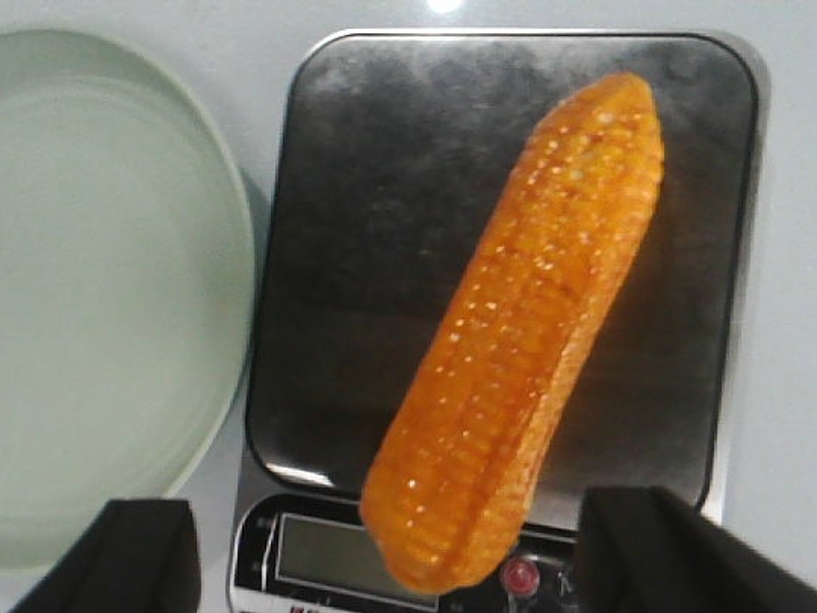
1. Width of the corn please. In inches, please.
The physical width of the corn comes out to 1.4 inches.
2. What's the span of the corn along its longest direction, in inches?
The true length of the corn, not its pixel size, is 5.4 inches.
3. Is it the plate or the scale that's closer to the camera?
Of the plate and the scale, nearest the camera position is the scale.
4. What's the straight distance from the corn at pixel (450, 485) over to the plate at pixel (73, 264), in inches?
A string stretched from the corn at pixel (450, 485) to the plate at pixel (73, 264) would measure 7.4 inches.
